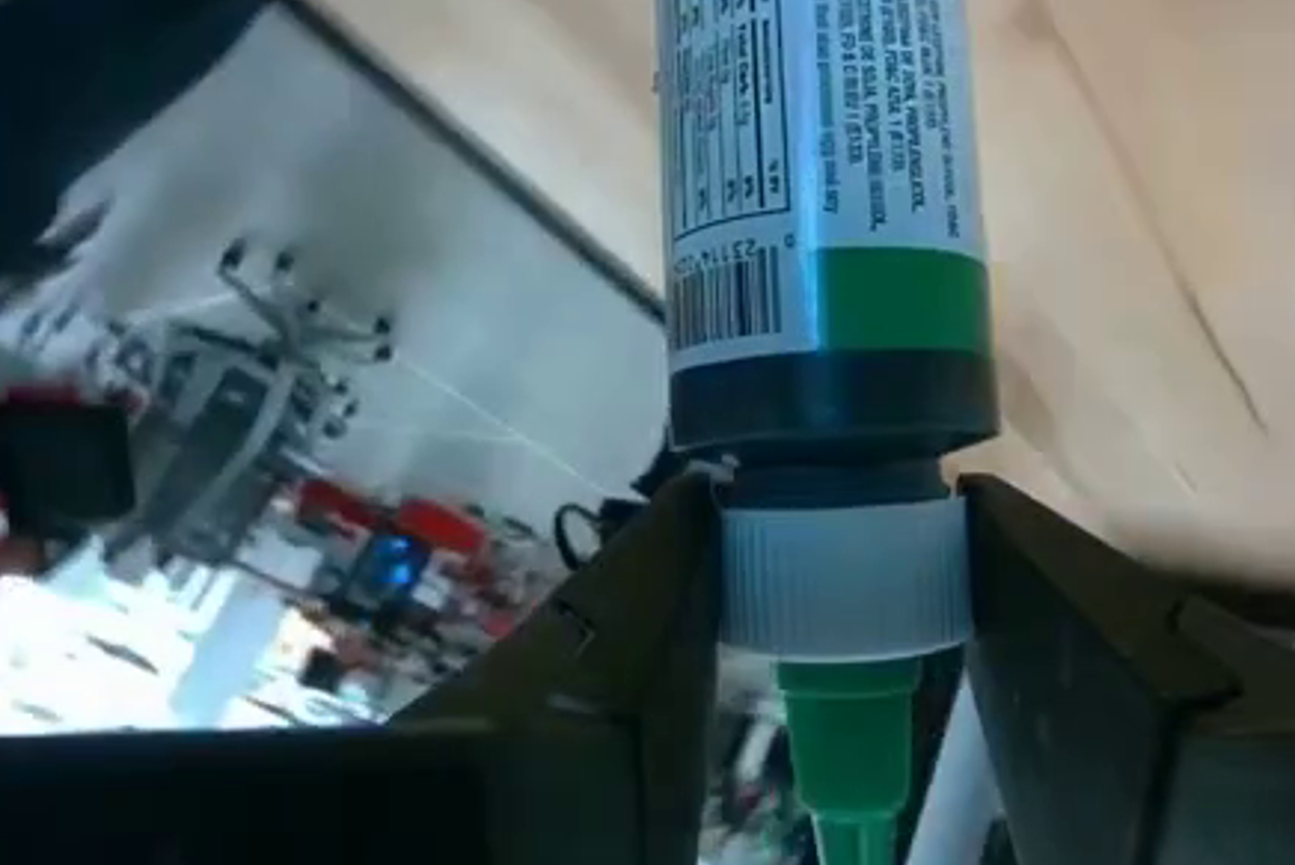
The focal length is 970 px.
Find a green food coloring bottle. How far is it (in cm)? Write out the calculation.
Position in the image: (815, 102)
Edge pixels: (671, 371), (994, 362)
Apparent size = sqrt((994 - 671)^2 + (371 - 362)^2) = 323 px
Real size ≈ 3.2 cm
Depth = focal length * real size / apparent size = 970 * 3.2 / 323 = 9.6 cm
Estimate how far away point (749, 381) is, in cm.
9.0
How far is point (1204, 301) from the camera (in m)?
0.230
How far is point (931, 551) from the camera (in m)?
0.093
